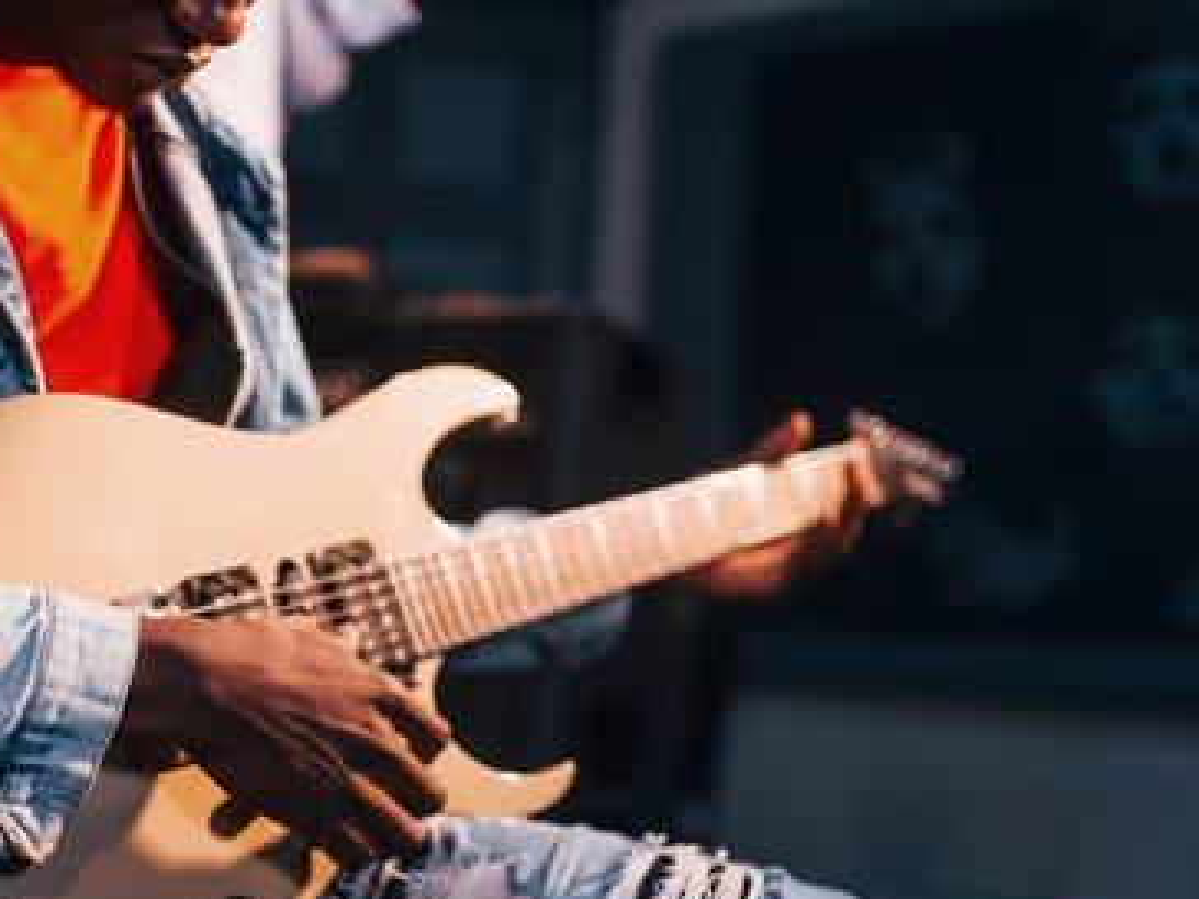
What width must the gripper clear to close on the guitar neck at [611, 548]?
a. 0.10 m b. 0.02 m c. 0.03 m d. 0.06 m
d.
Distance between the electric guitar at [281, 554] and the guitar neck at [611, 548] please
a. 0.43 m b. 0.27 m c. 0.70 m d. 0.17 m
b.
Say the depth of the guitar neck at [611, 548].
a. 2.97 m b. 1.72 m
b.
